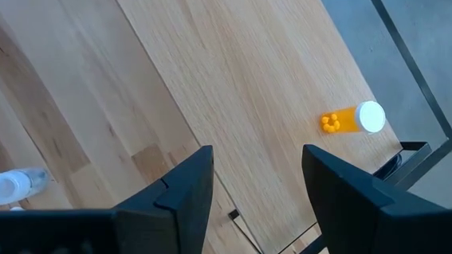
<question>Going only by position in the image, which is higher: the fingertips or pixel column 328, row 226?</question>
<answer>The fingertips are higher in the image.</answer>
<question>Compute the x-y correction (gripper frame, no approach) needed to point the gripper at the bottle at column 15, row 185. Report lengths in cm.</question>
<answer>The alignment correction needed for the bottle at column 15, row 185 in gripper coordinates is 23.8 centimetres to the left and 10.7 centimetres down.</answer>
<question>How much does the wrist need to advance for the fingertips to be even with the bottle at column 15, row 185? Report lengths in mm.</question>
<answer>That'd be 120 millimetres.</answer>
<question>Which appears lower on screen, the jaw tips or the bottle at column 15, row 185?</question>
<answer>In the frame, the bottle at column 15, row 185 appears lower than the jaw tips.</answer>
